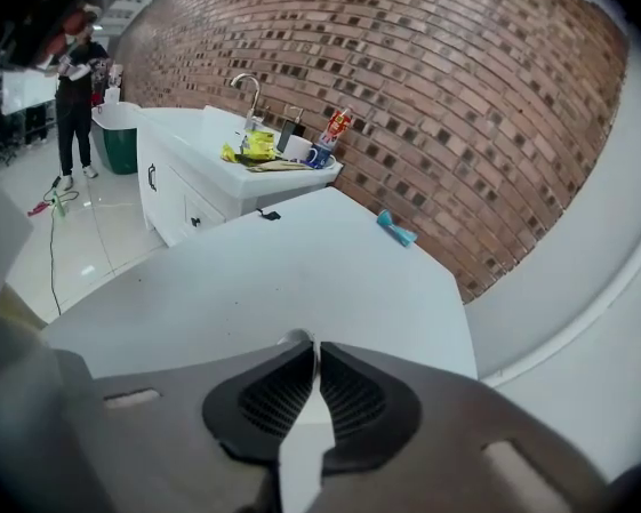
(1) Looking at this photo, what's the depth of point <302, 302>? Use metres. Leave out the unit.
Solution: 0.231
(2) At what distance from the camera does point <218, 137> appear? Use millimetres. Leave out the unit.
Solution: 535
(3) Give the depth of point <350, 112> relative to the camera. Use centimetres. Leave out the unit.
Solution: 48.3
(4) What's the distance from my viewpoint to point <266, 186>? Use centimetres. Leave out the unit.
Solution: 37.0
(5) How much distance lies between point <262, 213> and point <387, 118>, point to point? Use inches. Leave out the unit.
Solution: 22.9
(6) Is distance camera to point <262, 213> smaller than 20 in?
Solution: Yes.
